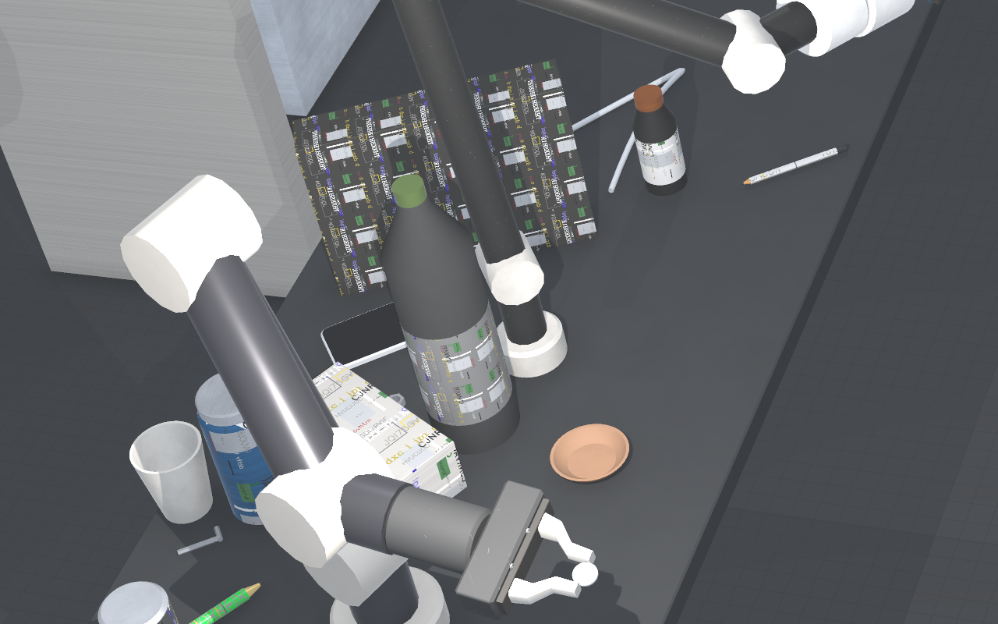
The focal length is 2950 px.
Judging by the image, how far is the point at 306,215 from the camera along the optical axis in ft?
13.720

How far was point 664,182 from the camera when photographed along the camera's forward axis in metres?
3.119

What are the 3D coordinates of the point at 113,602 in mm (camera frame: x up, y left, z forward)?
(-263, 349, 2670)

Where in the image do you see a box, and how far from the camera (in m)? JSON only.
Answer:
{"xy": [410, 142], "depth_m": 2.995}

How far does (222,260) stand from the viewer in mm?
2492

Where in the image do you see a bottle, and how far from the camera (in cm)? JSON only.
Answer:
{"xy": [658, 143], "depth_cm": 308.4}

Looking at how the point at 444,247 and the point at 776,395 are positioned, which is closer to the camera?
the point at 444,247

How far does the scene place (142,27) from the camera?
4.011m

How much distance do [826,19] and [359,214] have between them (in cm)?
59.5

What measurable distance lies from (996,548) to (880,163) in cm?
78.5

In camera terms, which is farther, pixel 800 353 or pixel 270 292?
pixel 270 292

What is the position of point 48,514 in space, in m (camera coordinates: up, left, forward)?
(-0.279, 0.620, 4.057)

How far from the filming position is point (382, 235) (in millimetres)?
3069

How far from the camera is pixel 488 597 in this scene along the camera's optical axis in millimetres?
2395

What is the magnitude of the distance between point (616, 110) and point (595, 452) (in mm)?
540

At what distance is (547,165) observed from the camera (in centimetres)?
303.4

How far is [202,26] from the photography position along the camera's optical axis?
13.010 feet

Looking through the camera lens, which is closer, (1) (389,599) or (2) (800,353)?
(1) (389,599)

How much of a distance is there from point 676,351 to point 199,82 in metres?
1.295
